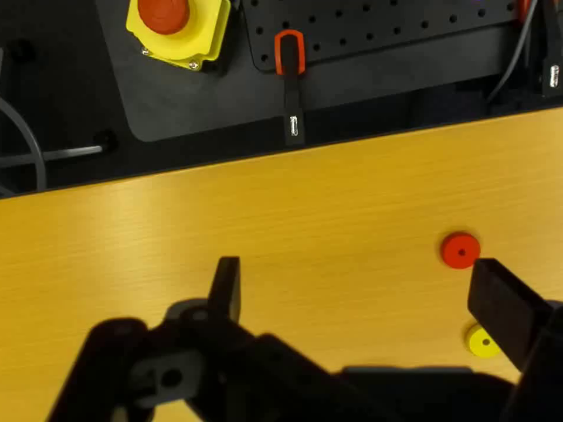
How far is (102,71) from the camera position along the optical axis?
1.463m

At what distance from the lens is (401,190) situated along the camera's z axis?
42.7 centimetres

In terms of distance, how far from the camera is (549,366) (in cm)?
8.9

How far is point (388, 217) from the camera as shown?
43.5 cm

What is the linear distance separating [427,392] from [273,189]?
354 millimetres

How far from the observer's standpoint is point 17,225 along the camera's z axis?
1.536 ft

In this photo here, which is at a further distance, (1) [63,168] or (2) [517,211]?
(1) [63,168]

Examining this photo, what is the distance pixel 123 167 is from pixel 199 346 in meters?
1.516

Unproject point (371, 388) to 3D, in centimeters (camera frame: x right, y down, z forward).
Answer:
(1.9, 3.7, 9.0)

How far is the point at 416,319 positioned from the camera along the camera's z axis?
1.508 ft

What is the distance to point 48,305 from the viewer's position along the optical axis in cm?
49.0

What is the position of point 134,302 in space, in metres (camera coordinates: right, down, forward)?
(-0.165, 0.103, 0.480)

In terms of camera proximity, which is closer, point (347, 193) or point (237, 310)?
point (237, 310)

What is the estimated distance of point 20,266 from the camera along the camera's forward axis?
1.575ft

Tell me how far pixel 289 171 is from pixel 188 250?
0.454 feet

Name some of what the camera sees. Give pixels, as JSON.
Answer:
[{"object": "yellow ring", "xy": [482, 343]}, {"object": "red ring", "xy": [461, 251]}]

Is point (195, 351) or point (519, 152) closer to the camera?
point (195, 351)

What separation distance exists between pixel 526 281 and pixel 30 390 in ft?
1.912
